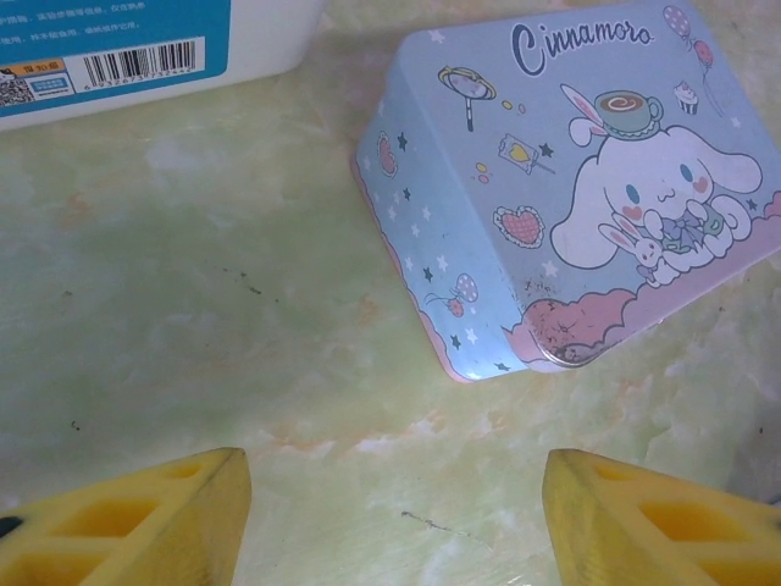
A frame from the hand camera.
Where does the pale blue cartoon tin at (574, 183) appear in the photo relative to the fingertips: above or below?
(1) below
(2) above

(2)

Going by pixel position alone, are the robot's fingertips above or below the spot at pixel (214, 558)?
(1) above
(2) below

(1)

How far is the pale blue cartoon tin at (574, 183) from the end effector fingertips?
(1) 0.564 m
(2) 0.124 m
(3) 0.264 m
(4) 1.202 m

(2)

